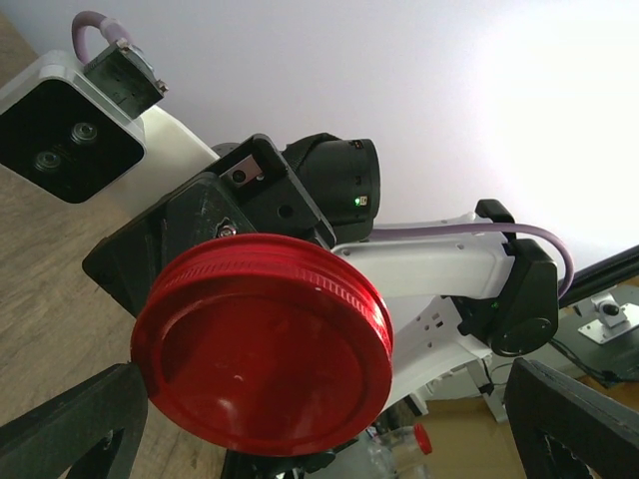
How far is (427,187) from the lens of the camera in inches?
27.21

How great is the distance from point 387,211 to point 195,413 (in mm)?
637

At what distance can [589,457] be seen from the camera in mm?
67

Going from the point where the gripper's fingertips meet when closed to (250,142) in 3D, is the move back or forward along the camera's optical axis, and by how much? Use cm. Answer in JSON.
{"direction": "forward", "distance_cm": 7.8}

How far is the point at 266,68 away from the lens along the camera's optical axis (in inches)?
23.70

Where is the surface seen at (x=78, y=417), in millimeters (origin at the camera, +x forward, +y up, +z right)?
(71, -32, -45)

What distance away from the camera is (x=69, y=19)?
568mm

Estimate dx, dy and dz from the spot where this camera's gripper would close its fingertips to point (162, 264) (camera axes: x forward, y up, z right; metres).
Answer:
(0.042, 0.027, -0.057)

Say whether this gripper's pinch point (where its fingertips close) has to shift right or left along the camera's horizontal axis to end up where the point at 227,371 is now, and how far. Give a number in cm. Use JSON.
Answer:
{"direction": "left", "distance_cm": 2.4}

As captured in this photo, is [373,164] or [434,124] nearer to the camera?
[373,164]

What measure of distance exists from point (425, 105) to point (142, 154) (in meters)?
0.561

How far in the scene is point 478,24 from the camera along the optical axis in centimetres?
57.6

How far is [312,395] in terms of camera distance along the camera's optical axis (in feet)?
0.311

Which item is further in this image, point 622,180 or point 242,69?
point 622,180

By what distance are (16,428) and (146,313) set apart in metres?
0.028

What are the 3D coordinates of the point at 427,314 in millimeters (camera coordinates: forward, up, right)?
(408, -75, 109)

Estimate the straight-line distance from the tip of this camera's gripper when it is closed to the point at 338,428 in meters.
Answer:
0.012

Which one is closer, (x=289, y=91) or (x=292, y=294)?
(x=292, y=294)

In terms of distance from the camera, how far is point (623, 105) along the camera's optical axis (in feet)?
2.061

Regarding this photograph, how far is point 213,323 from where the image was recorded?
85 mm

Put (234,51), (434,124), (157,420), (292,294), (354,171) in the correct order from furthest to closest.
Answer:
(434,124)
(234,51)
(157,420)
(354,171)
(292,294)

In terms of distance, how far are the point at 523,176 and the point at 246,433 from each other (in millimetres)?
711

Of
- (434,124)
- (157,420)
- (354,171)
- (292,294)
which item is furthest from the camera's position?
(434,124)

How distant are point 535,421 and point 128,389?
9.0 cm

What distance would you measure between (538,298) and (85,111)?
0.335 meters

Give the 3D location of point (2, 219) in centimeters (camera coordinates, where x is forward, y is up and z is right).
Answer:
(37.1, 2.3, -30.8)

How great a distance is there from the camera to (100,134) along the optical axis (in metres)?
0.144
